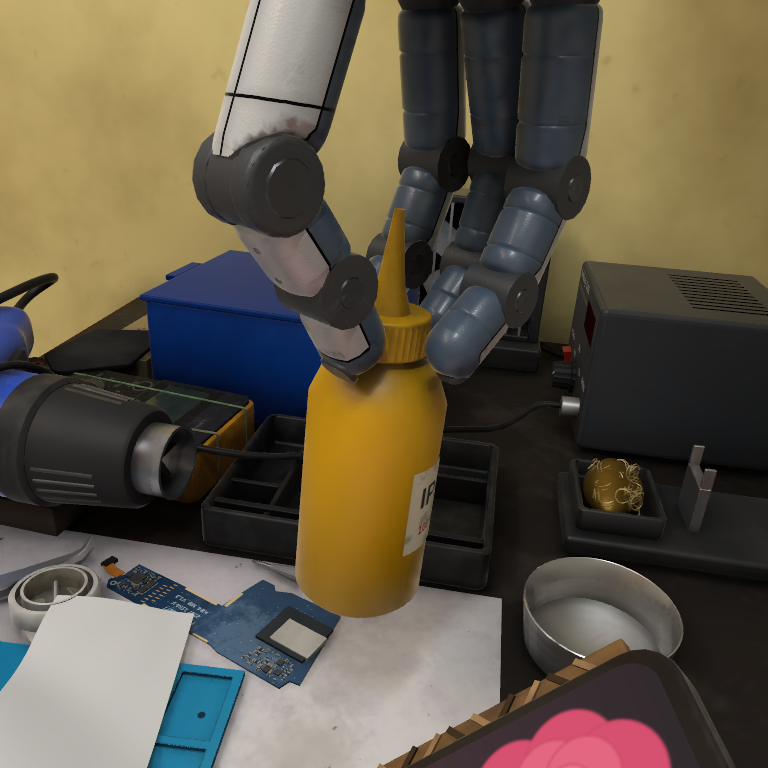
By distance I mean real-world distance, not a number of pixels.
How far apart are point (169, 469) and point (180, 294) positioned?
15.5 cm

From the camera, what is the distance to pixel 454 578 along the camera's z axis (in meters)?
0.346

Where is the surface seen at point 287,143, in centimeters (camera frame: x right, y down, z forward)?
(-2.0, -5.0, 14.5)

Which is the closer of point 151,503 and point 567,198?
point 567,198

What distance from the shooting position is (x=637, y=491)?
39.0cm

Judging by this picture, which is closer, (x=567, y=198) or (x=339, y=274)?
(x=339, y=274)

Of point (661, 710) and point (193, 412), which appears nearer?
point (661, 710)

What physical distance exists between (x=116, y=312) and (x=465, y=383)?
13.92 inches

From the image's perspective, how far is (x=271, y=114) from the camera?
0.143 m

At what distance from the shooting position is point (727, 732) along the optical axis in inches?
11.04

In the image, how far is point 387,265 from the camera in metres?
0.202

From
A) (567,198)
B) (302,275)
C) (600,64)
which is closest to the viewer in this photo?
(302,275)

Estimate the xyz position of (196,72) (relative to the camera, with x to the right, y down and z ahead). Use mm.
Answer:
(-169, -281, 629)

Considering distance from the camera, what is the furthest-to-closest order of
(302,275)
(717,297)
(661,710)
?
(717,297), (302,275), (661,710)

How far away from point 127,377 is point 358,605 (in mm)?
307

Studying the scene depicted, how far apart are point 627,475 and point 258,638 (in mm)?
218

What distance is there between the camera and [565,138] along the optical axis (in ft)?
0.600

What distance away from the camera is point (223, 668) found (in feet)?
0.955

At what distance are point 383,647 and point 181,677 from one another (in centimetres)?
8.6

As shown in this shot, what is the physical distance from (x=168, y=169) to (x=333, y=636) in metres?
0.512

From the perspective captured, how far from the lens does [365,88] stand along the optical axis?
24.05 inches

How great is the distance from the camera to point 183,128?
25.64 inches

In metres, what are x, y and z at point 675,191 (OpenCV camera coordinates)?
(0.252, -0.167, 0.603)
